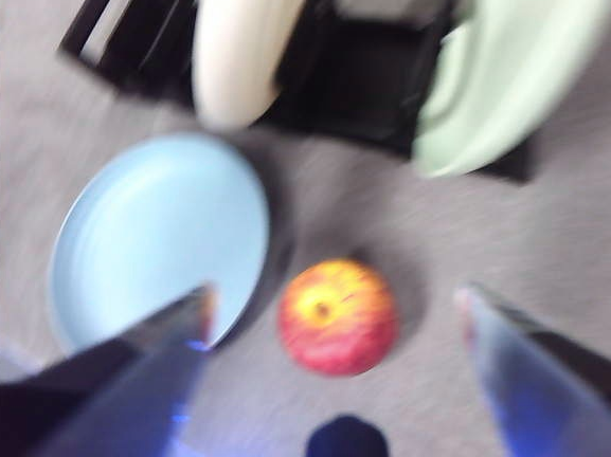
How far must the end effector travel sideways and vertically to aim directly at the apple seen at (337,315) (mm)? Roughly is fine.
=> 1 mm left / 90 mm down
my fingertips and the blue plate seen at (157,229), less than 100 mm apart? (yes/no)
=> No
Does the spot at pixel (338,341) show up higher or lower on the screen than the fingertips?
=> Lower
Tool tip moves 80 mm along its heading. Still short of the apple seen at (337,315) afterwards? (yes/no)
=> Yes
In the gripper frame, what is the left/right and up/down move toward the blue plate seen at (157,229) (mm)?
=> 156 mm left / 98 mm down
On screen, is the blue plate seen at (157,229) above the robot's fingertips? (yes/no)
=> Yes
